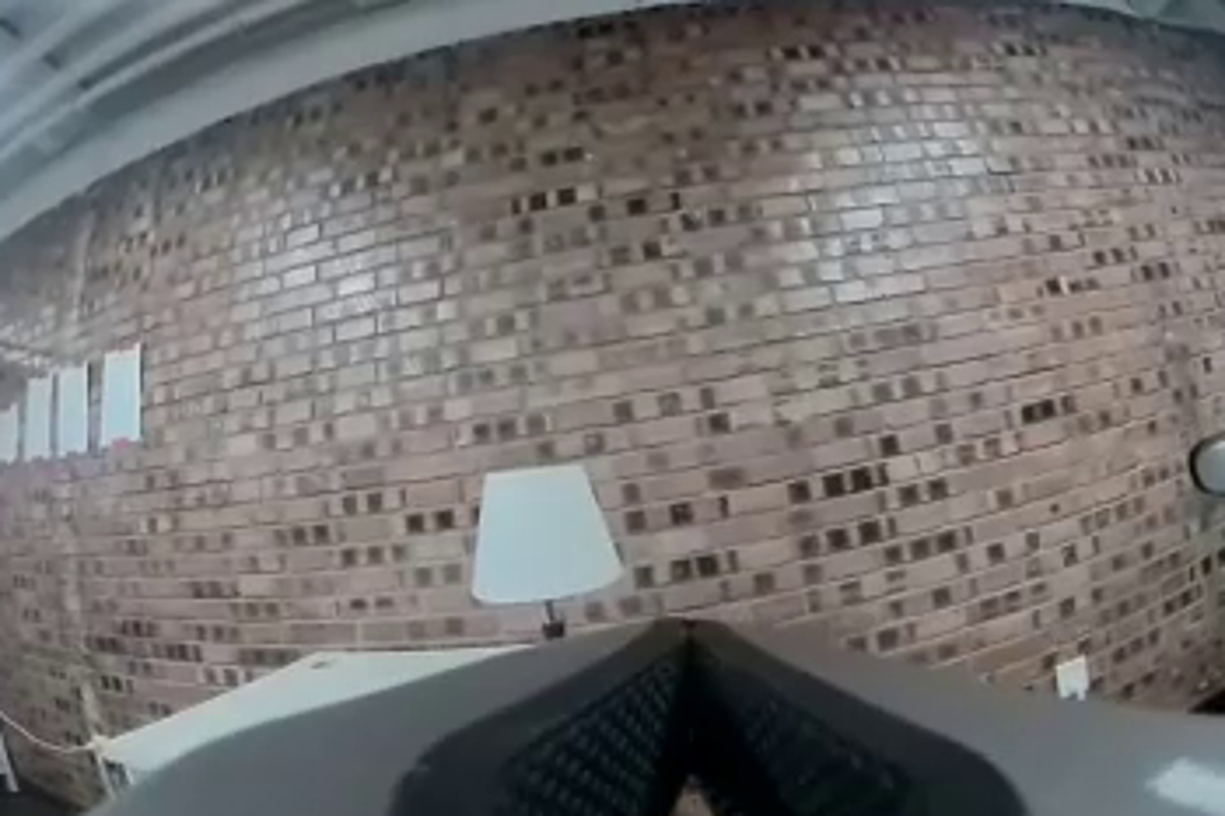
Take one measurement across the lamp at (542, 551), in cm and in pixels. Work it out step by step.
Physical span ≈ 18.4 cm
Edges: (477, 551), (614, 551)
Apparent span = 614 − 477 = 137 px
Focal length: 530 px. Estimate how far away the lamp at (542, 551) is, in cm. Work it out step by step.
Distance from the camera = focal length × physical span / apparent span = 530 × 18.4 / 137 = 71.2 cm
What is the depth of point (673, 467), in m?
1.131
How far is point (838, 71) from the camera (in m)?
1.345
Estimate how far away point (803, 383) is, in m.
1.169
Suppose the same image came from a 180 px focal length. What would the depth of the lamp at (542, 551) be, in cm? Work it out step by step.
Distance from the camera = focal length × physical span / apparent span = 180 × 18.4 / 137 = 24.2 cm
